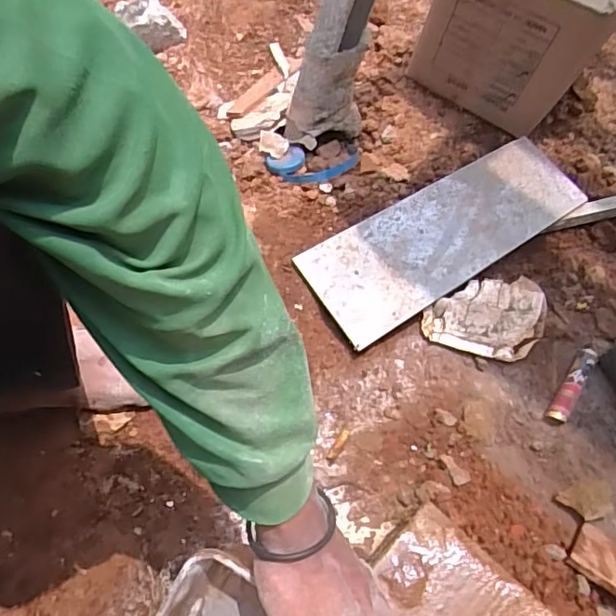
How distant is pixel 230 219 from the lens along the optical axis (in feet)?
0.700

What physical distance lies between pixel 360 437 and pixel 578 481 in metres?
0.260

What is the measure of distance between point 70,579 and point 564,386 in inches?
23.28

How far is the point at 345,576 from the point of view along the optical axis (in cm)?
33.2

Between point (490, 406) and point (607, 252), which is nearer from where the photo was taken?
point (490, 406)

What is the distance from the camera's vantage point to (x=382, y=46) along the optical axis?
2.983 ft

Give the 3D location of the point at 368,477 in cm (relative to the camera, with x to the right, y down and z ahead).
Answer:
(6.8, 19.0, 60.9)

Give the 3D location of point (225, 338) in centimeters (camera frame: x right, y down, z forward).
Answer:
(-3.4, 1.2, 22.3)

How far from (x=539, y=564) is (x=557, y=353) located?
277 millimetres

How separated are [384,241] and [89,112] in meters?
0.590

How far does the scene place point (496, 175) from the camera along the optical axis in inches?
31.07

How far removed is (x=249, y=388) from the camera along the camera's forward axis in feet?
0.826

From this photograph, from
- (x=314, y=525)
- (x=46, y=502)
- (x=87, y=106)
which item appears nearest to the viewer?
(x=87, y=106)

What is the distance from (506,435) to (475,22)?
0.560 meters

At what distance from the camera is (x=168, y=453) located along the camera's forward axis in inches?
23.08

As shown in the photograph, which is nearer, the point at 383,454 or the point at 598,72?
the point at 383,454

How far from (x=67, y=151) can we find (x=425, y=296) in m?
0.585

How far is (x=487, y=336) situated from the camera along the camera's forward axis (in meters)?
0.705

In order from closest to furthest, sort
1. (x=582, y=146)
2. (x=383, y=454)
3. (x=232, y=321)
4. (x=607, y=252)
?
(x=232, y=321) → (x=383, y=454) → (x=607, y=252) → (x=582, y=146)

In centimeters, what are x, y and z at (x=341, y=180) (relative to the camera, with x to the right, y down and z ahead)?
(4.6, -17.8, 75.8)

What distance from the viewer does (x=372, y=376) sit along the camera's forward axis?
673 mm

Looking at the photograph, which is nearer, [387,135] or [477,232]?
[477,232]

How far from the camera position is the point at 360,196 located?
76.6 cm
